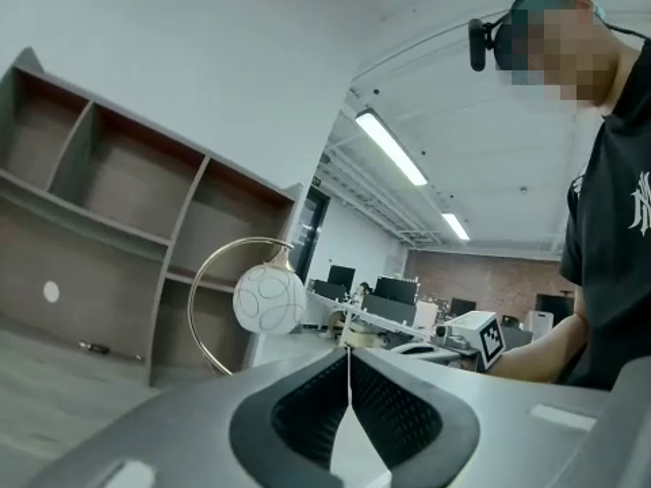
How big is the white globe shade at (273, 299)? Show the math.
Real span: about 12.0 cm
Edges: (233, 299), (305, 299)
Apparent span = 305 - 233 = 72 px
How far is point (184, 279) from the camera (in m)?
0.36
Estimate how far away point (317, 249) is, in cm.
417.5
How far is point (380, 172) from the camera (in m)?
3.18
